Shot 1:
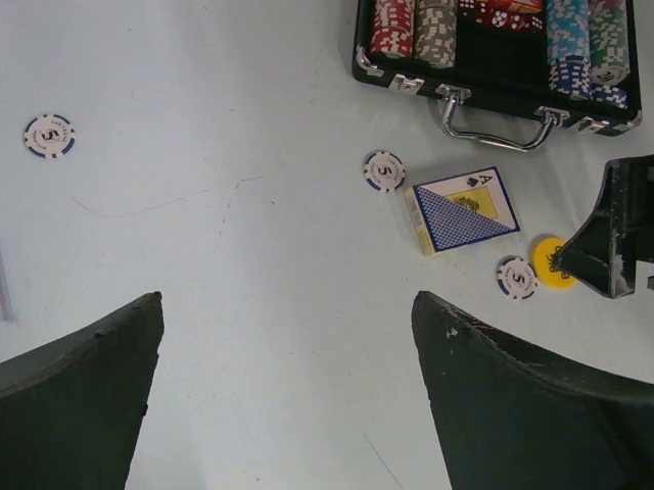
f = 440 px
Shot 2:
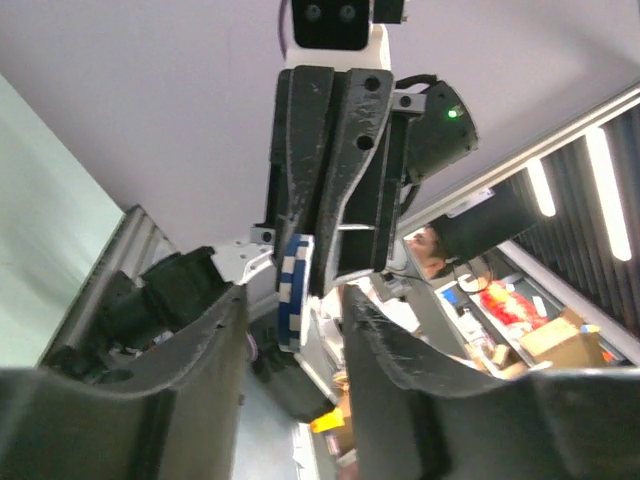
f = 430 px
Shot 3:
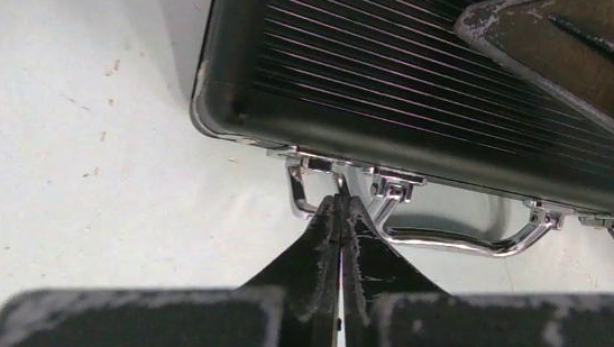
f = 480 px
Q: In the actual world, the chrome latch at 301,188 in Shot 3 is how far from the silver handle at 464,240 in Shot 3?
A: About 104 millimetres
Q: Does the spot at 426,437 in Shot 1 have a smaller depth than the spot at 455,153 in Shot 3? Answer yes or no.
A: No
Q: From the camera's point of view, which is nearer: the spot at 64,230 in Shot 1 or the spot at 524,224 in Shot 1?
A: The spot at 64,230 in Shot 1
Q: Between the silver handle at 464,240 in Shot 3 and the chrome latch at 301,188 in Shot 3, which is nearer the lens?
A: The chrome latch
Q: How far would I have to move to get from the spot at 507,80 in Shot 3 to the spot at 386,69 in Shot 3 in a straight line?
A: About 64 millimetres
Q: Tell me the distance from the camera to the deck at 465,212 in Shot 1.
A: About 410 millimetres
